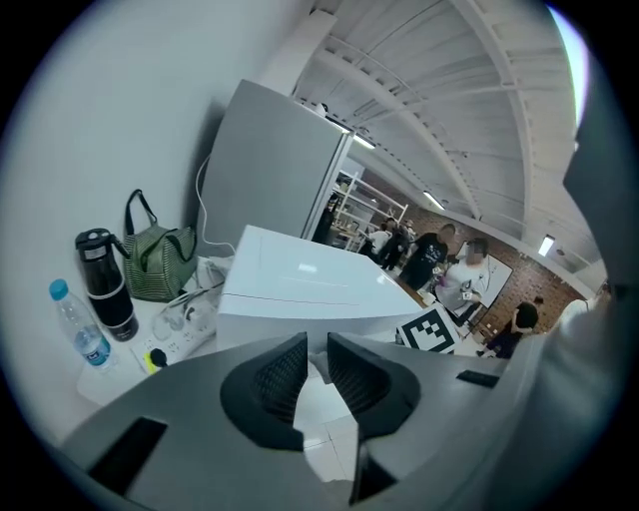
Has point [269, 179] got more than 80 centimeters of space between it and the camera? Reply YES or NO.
NO
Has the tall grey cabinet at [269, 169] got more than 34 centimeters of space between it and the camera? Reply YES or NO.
YES
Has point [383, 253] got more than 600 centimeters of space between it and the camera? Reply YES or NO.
NO
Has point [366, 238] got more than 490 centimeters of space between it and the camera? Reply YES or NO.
NO
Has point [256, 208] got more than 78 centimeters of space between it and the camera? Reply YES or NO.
NO
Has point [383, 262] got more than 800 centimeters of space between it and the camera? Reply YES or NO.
NO
